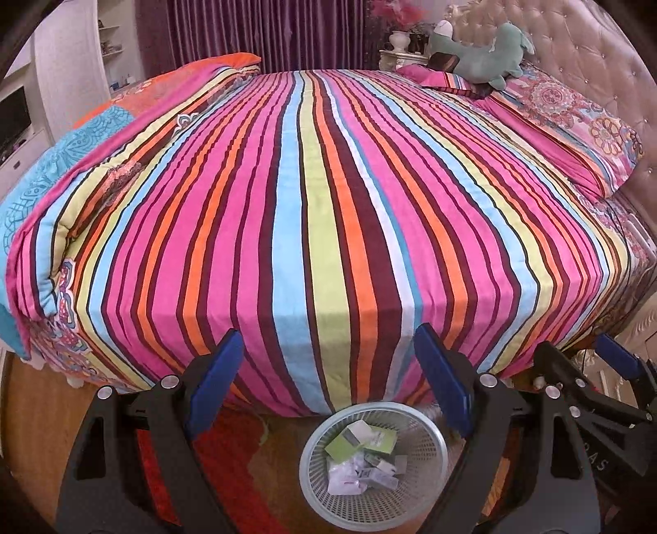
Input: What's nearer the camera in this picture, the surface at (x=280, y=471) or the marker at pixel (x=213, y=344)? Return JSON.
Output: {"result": null}
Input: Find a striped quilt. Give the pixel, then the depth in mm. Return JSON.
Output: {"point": [328, 197], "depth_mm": 302}
